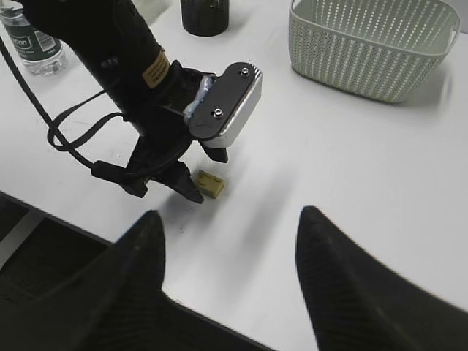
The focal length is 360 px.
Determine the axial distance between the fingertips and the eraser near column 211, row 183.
239 mm

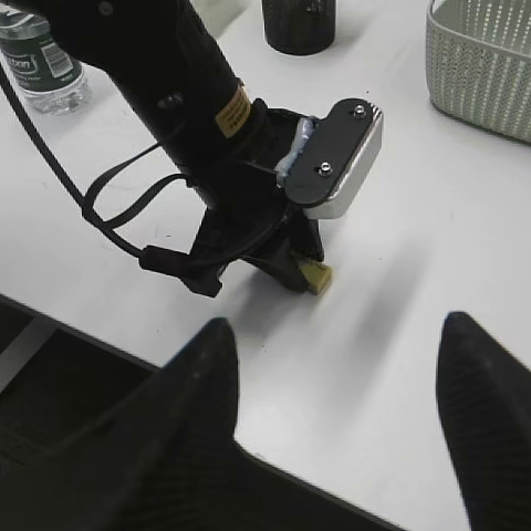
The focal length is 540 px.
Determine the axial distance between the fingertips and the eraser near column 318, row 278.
240 mm

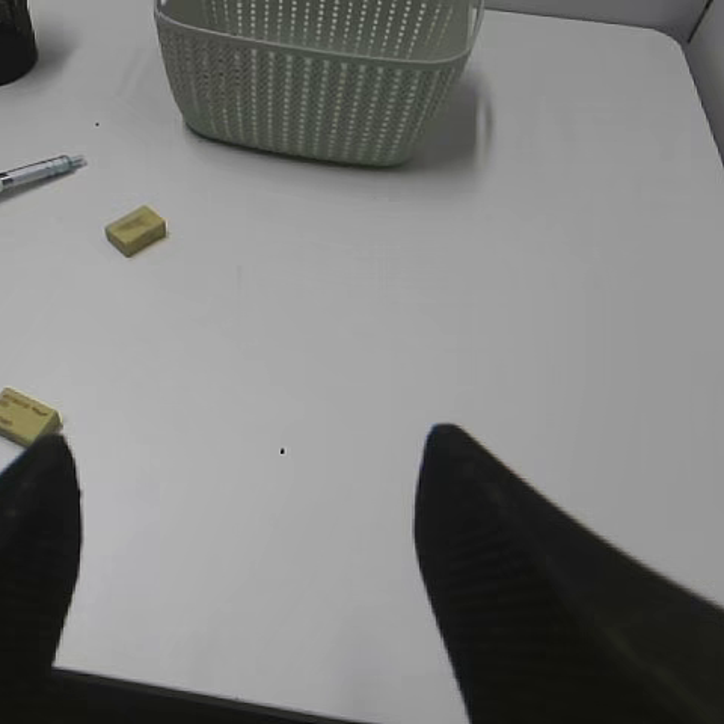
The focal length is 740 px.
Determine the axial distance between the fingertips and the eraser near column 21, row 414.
224 mm

